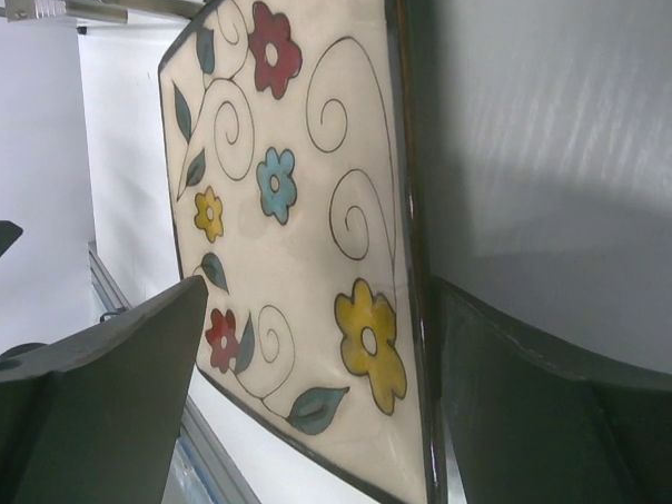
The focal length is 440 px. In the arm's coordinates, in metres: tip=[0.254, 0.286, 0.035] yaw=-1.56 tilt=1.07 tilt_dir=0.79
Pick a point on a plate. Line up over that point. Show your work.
Plate: pixel (295, 216)
Spot straight below the gripper: (357, 282)
Gap right in the image ~ -0.042 m
Gap up in the image ~ 0.019 m
Image right, in the arm's axes = (cos(yaw), sin(yaw)) = (cos(-1.56), sin(-1.56)) = (0.011, -1.000)
Image up, in the arm's axes = (-sin(yaw), cos(yaw)) = (1.000, 0.011)
Move = gap right * image right + gap up * image up = -0.042 * (0.011, -1.000) + 0.019 * (1.000, 0.011) = (0.019, 0.042) m
New position = tip + move = (0.254, 0.286) + (0.019, 0.042) = (0.273, 0.328) m
Distance to move = sqrt(0.019**2 + 0.042**2) = 0.046 m
Lined up already (within 0.02 m)? 0.046 >= 0.02, so no
